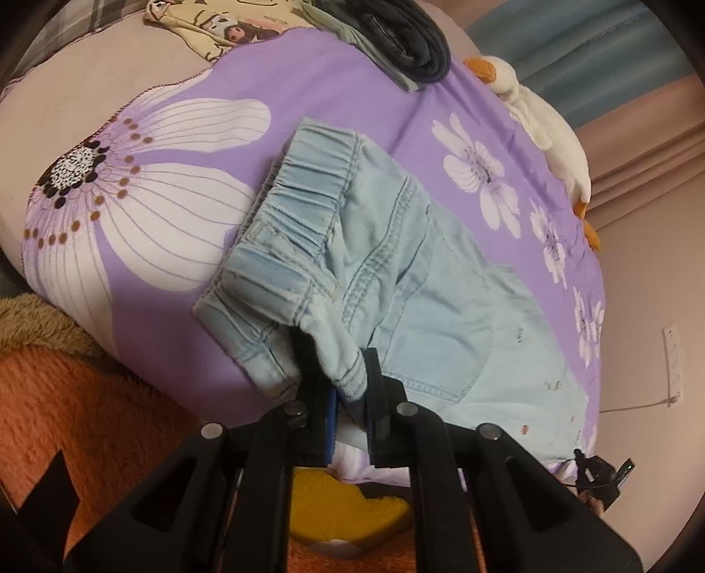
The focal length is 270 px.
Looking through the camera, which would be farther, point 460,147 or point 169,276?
point 460,147

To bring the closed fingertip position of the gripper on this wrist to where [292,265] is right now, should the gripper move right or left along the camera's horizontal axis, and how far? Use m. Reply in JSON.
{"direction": "left", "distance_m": 0.023}

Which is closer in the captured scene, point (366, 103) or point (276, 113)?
point (276, 113)

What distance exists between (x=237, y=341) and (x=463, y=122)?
1.726 ft

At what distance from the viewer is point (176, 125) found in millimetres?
117

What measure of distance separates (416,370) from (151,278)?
15.0cm

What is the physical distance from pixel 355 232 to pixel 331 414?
8.7 cm

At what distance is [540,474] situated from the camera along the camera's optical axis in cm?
4.3

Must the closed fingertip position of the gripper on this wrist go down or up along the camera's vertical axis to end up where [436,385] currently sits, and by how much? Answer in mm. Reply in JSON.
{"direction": "down", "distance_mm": 27}

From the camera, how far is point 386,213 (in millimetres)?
142

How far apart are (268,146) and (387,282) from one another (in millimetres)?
115

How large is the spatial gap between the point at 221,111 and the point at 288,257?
0.13 m

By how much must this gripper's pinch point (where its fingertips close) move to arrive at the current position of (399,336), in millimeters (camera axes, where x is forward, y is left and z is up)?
(17, -26, 8)

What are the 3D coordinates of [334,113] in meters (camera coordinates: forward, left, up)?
(0.198, 0.016, 0.151)

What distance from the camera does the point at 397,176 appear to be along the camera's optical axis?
15.1 centimetres

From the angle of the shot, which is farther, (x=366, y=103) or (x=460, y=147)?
(x=460, y=147)

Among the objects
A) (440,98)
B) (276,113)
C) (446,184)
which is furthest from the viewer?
(440,98)

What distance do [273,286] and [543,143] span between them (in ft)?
3.00

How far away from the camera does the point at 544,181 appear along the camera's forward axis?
21.46 inches

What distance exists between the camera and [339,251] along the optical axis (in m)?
0.13

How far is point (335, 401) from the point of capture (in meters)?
0.09

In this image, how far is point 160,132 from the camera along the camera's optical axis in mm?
111

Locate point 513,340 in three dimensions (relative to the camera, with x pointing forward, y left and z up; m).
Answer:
(0.244, -0.167, -0.055)

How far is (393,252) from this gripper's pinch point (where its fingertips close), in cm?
6.0

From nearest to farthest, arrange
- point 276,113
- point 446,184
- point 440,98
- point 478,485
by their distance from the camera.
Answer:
point 478,485 < point 276,113 < point 446,184 < point 440,98

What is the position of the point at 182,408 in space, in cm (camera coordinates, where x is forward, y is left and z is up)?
(11.5, 9.3, -6.5)

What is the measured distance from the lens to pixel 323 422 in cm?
7.4
